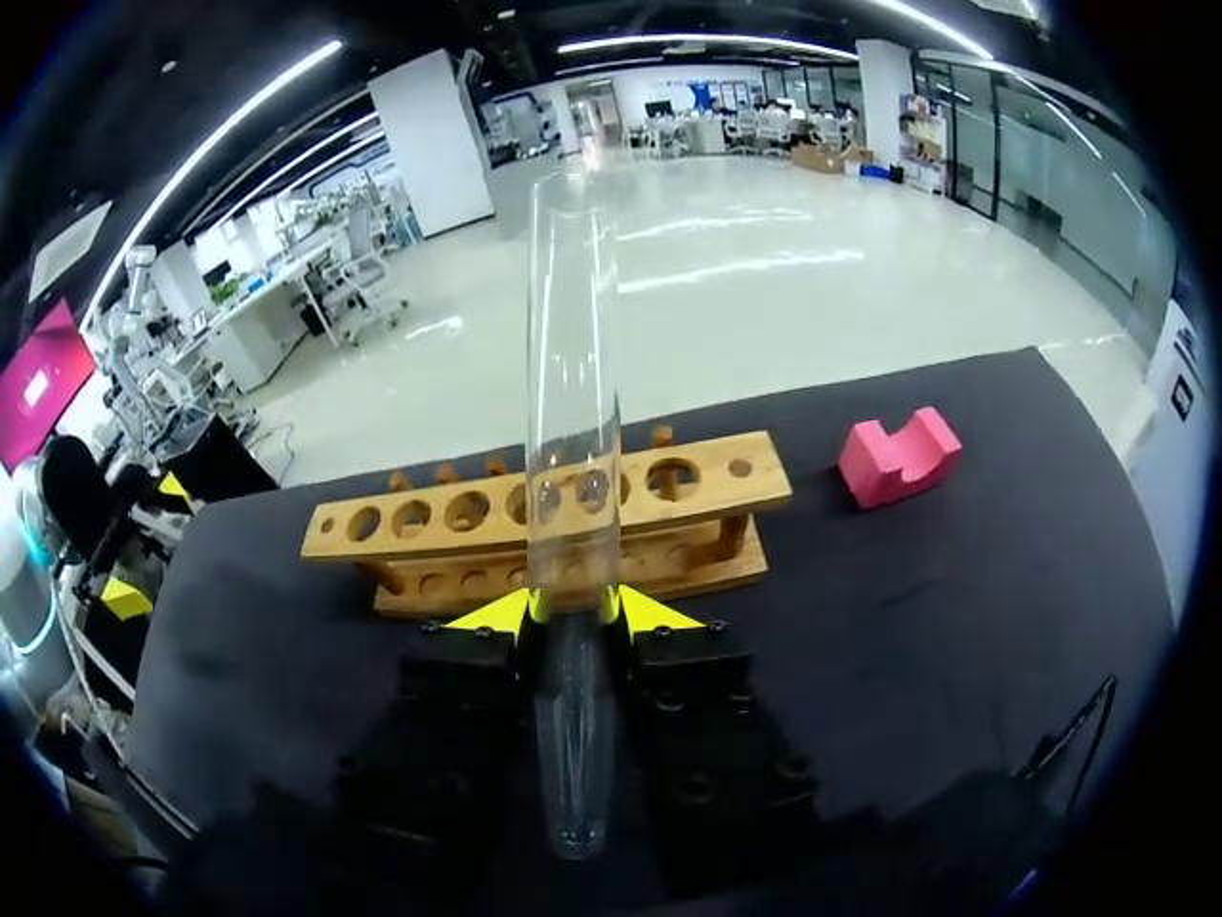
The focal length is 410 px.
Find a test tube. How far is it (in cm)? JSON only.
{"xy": [569, 386], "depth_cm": 9.4}
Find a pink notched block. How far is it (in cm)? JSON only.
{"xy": [884, 469], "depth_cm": 18.6}
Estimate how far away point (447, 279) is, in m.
3.02
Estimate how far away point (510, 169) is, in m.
2.89
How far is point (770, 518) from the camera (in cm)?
22.6
